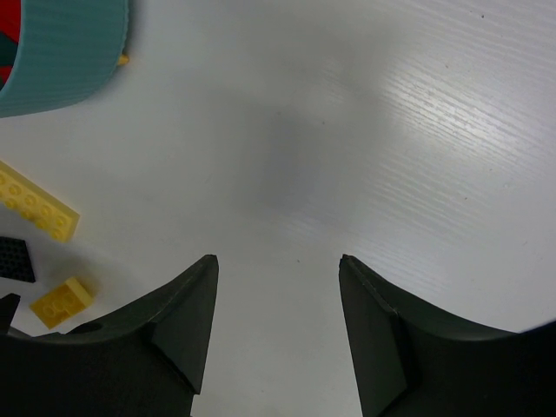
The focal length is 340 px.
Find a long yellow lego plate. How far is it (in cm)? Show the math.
Location: (22, 195)
Opposite edges: (23, 217), (42, 190)
Size in the image = sqrt((42 - 23)^2 + (217 - 190)^2) = 33 px
Physical size: about 3.0 cm
Depth = focal length * physical size / size in the image = 340 * 3.0 / 33 = 30.9 cm
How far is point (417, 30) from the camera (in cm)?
19.7
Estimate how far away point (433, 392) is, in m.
0.061
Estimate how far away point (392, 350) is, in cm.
8.0
